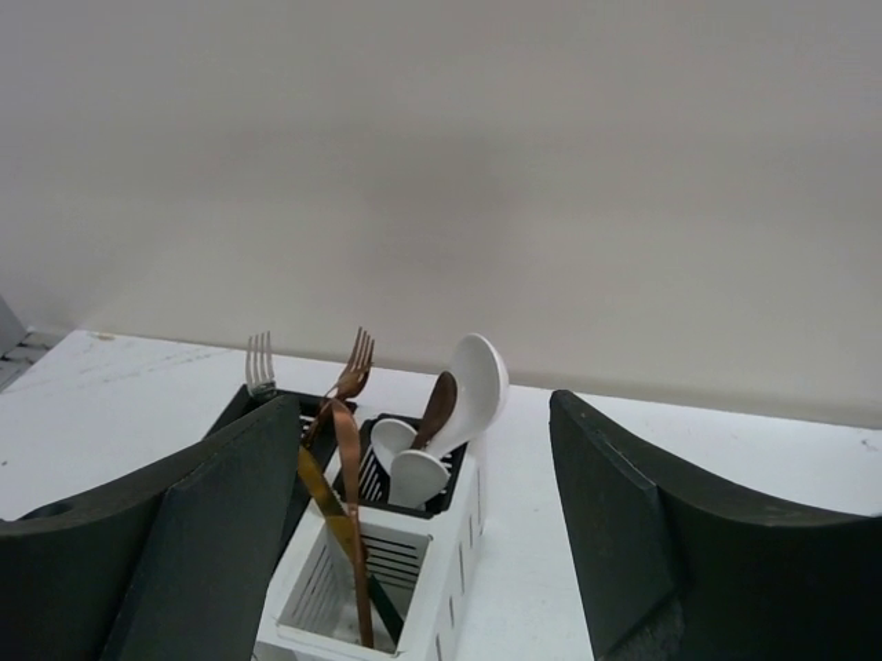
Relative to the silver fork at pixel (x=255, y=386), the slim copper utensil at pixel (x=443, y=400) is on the right in the image.
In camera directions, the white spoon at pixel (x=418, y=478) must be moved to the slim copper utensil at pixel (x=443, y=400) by 2 cm right, 6 cm up and 1 cm forward.
